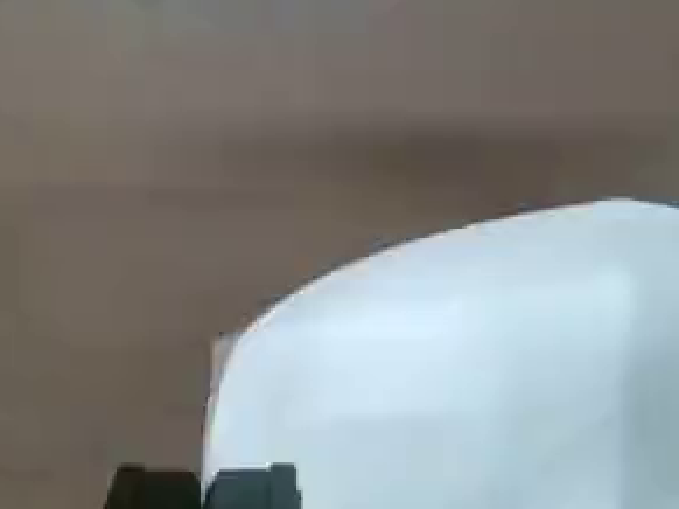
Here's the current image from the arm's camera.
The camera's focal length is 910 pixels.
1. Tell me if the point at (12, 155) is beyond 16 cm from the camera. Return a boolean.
True
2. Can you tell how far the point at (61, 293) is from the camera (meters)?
0.346 m
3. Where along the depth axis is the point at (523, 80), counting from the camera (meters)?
0.323 m
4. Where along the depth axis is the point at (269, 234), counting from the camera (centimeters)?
33.8 cm
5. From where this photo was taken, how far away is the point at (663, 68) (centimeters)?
32.1 cm
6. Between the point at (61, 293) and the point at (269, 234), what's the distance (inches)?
3.4 in
